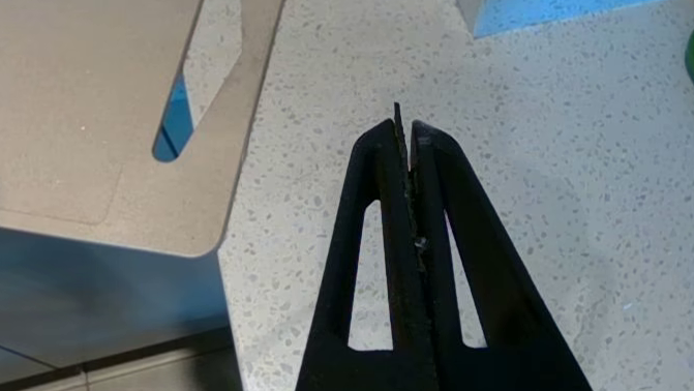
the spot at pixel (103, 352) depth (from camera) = 105.1 centimetres
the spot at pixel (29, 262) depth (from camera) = 63.1 centimetres
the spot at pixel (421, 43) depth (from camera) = 39.0 centimetres
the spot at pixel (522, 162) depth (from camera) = 36.4 centimetres
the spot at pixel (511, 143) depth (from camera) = 36.8 centimetres
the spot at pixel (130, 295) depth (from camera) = 81.2 centimetres
